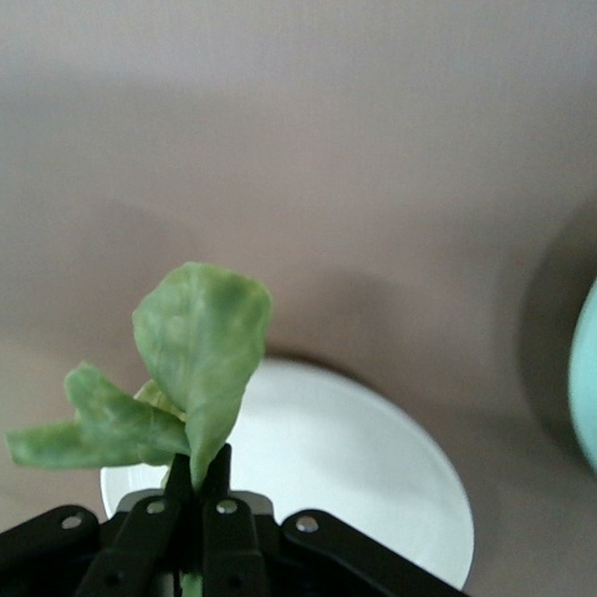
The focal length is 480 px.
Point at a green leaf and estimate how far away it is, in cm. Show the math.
Position in the image: (200, 326)
Endpoints: (137, 346), (243, 391)
Span in pixels = √((243 − 137)² + (391 − 346)²) = 115 px
Actual span ≈ 3.8 cm
Depth = focal length × actual span / span in pixels = 480 × 3.8 / 115 = 15.9 cm
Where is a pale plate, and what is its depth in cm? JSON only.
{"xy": [320, 442], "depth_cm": 24.4}
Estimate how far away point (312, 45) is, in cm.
18.2
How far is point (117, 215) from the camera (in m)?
0.23
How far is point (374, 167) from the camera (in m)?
0.19
